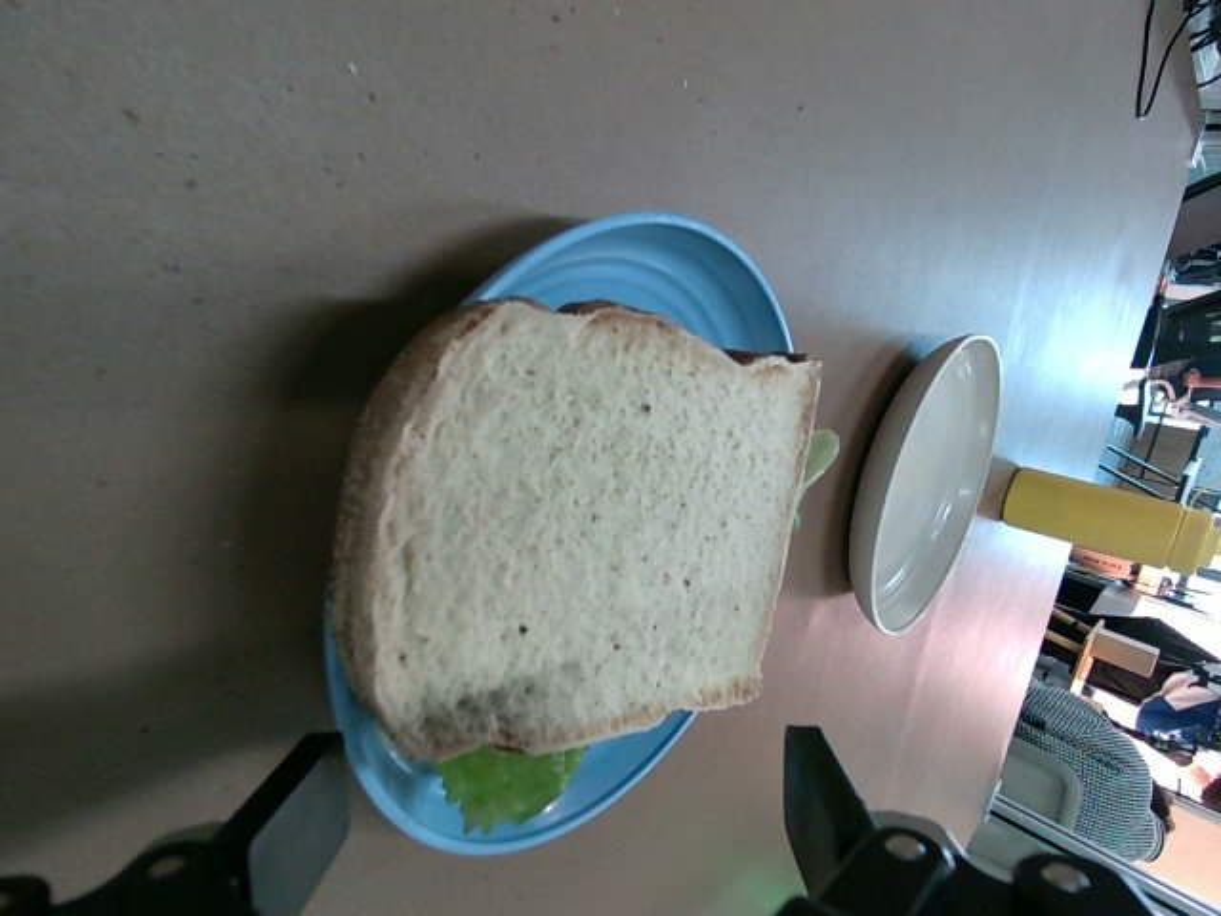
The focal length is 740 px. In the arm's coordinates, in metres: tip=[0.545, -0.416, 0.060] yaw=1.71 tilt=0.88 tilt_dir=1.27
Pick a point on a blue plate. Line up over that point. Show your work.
Blue plate: at (649, 258)
Where the gripper would land: (538, 723)
Offset right in the picture ~ 0.091 m
Offset up in the picture ~ 0.089 m
Picture right, in the arm's axes = (cos(yaw), sin(yaw)) = (cos(1.71), sin(1.71)) = (-0.139, 0.990)
Picture up, in the arm's axes = (-sin(yaw), cos(yaw)) = (-0.990, -0.139)
Move = offset right * picture right + offset up * picture up = 0.091 * (-0.139, 0.990) + 0.089 * (-0.990, -0.139) = (-0.101, 0.078) m
Goal = tip + move = (0.545, -0.416) + (-0.101, 0.078) = (0.444, -0.338) m
Length of the move = sqrt((-0.101)**2 + 0.078**2) = 0.128 m
Lined up before moving (within 0.02 m)? 0.128 >= 0.02, so no
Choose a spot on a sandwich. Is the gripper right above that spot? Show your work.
Sandwich: at (573, 535)
Where the gripper would land: (538, 723)
Offset right in the picture ~ 0.017 m
Offset up in the picture ~ 0.041 m
Picture right, in the arm's axes = (cos(yaw), sin(yaw)) = (cos(1.71), sin(1.71)) = (-0.139, 0.990)
Picture up, in the arm's axes = (-sin(yaw), cos(yaw)) = (-0.990, -0.139)
Move = offset right * picture right + offset up * picture up = 0.017 * (-0.139, 0.990) + 0.041 * (-0.990, -0.139) = (-0.043, 0.011) m
Goal = tip + move = (0.545, -0.416) + (-0.043, 0.011) = (0.502, -0.405) m
Length of the move = sqrt((-0.043)**2 + 0.011**2) = 0.044 m
Lined up (within 0.02 m)? 0.044 >= 0.02, so no
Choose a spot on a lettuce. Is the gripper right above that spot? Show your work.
Lettuce: at (506, 783)
Where the gripper would land: (538, 723)
Offset right in the picture ~ -0.002 m
Offset up in the picture ~ -0.026 m
Picture right, in the arm's axes = (cos(yaw), sin(yaw)) = (cos(1.71), sin(1.71)) = (-0.139, 0.990)
Picture up, in the arm's axes = (-sin(yaw), cos(yaw)) = (-0.990, -0.139)
Move = offset right * picture right + offset up * picture up = -0.002 * (-0.139, 0.990) + (-0.026) * (-0.990, -0.139) = (0.026, 0.002) m
Goal = tip + move = (0.545, -0.416) + (0.026, 0.002) = (0.571, -0.414) m
Length of the move = sqrt(0.026**2 + 0.002**2) = 0.026 m
Lined up (within 0.02 m)? 0.026 >= 0.02, so no
